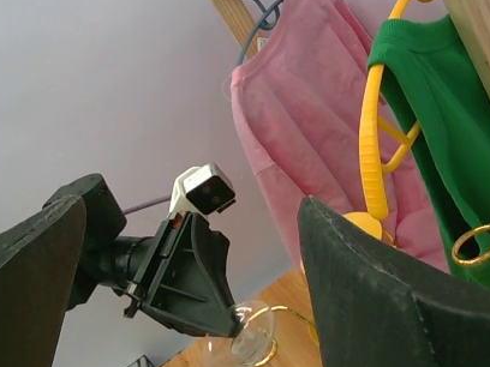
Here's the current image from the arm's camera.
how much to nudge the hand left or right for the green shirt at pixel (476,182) right 22.8 centimetres
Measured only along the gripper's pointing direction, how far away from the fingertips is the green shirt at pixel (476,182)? 14.6 centimetres
